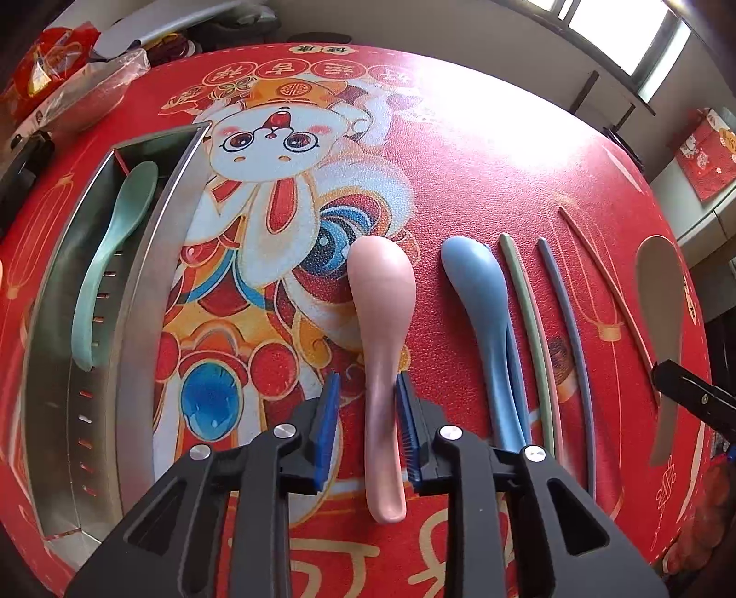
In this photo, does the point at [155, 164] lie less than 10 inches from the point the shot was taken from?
yes
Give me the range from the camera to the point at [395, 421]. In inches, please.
That's 4.7 inches.
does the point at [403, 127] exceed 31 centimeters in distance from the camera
no
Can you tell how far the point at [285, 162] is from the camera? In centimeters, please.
Estimated at 18.1 centimeters.
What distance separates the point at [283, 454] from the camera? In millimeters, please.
The point at [283, 454] sits about 72 millimeters away.
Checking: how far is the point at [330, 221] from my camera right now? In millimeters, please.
165 millimeters.
